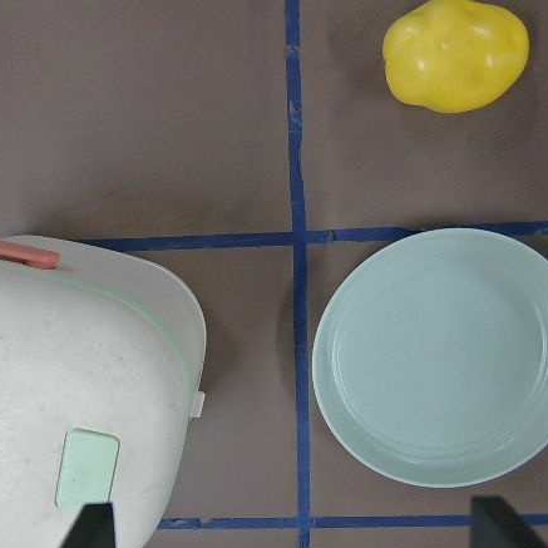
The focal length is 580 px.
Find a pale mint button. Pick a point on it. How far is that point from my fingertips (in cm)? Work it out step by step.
Where the fingertips would meet: at (290, 515), depth: about 16.0 cm
Pale mint button: at (90, 452), depth: about 27.7 cm
Ahead = object depth - fingertip depth = 27.7 - 16.0 = 11.7 cm
Right of the fingertips: about -8.7 cm
Down from the fingertips: about 1.4 cm
Total distance = sqrt(ahead^2 + right^2 + down^2) = sqrt(11.7^2 + (-8.7)^2 + 1.4^2) = 14.6 cm
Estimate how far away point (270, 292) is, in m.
0.446
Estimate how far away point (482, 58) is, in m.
0.358
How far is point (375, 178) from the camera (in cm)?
42.4
